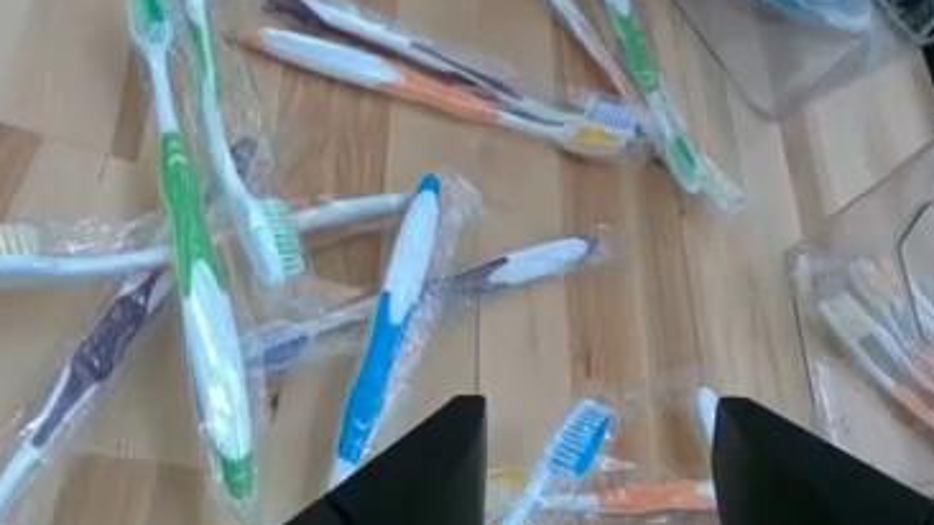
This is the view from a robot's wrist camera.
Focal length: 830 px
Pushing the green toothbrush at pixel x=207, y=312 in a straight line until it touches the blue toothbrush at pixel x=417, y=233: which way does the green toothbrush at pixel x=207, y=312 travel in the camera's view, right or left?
right

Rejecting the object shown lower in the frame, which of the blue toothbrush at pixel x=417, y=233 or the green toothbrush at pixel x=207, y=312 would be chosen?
the blue toothbrush

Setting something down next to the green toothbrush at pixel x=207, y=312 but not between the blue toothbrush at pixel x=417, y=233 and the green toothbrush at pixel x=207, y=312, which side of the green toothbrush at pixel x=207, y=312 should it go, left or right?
left

